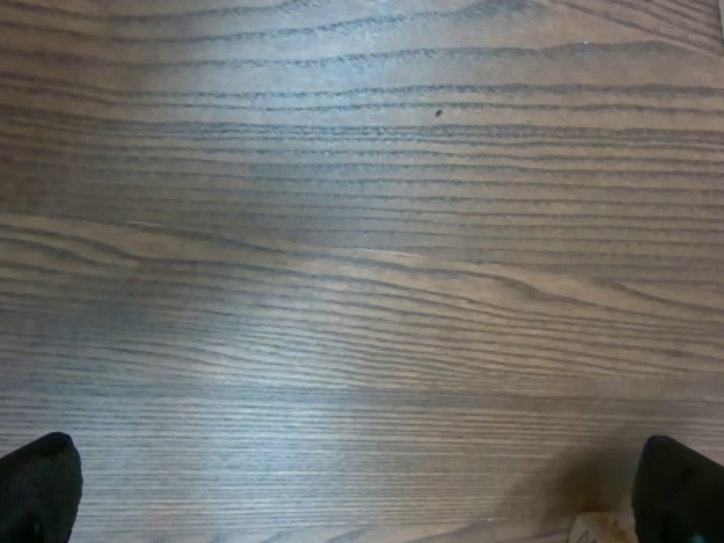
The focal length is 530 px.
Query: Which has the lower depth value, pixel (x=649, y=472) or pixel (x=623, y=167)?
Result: pixel (x=649, y=472)
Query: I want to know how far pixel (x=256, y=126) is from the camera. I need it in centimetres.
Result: ~21.5cm
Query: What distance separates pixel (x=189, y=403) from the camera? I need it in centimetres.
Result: ~24.5cm
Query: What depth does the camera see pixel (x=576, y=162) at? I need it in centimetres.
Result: ~26.2cm
